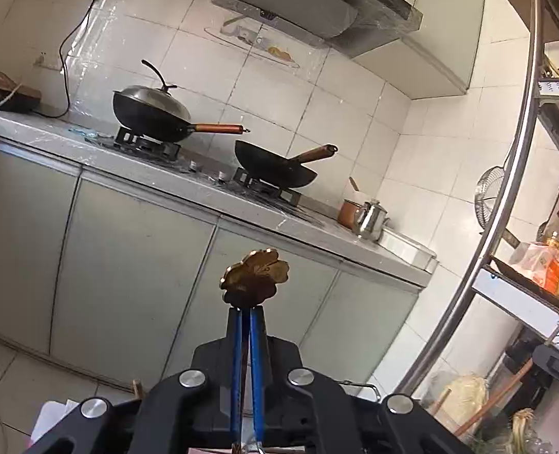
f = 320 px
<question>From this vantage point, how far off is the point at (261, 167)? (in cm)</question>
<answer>103.7 centimetres</answer>
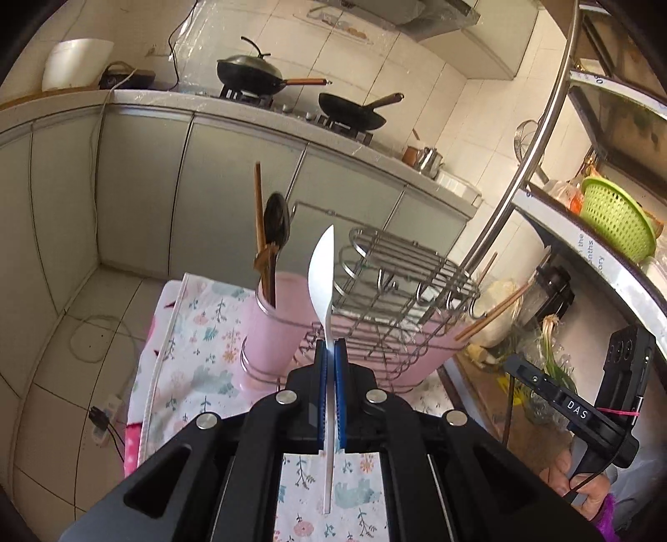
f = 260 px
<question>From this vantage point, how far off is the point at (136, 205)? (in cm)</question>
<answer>71.3 centimetres</answer>
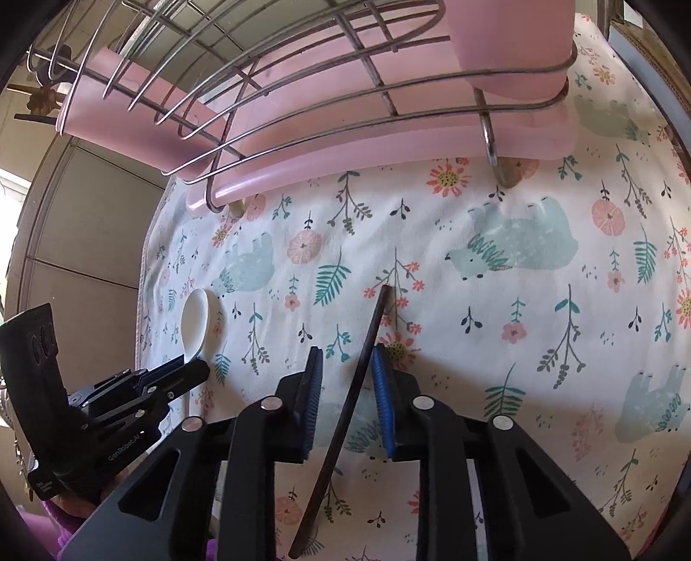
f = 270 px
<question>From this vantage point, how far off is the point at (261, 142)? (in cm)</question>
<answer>14.6 centimetres</answer>
